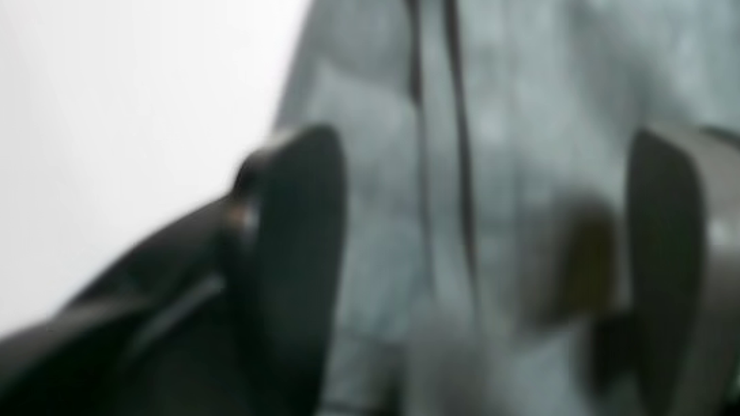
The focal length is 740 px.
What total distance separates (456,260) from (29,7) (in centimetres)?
10.4

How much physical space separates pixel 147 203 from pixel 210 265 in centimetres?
8.3

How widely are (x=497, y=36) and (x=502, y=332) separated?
0.195ft

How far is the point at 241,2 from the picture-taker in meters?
0.157

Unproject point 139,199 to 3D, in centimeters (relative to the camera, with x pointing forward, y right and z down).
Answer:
(16.5, -4.7, -0.2)

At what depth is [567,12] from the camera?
14.1 centimetres

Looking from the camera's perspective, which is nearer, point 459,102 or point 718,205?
point 718,205

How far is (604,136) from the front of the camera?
0.464 feet

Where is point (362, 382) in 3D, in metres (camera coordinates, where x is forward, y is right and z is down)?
(0.157, -0.001, 0.037)

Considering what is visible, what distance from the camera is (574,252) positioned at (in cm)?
14.4

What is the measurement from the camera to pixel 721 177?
8.1cm

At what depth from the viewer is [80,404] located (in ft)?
0.219

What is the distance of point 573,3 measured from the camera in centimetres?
14.1

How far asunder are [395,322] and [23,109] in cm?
9.1

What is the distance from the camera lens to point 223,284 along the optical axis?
0.284ft

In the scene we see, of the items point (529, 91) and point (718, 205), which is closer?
point (718, 205)

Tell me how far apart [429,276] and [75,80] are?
85mm

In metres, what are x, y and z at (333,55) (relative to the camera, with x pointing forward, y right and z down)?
(0.153, -0.006, -0.031)

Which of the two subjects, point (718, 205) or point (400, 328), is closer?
point (718, 205)

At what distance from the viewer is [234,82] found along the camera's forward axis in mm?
159
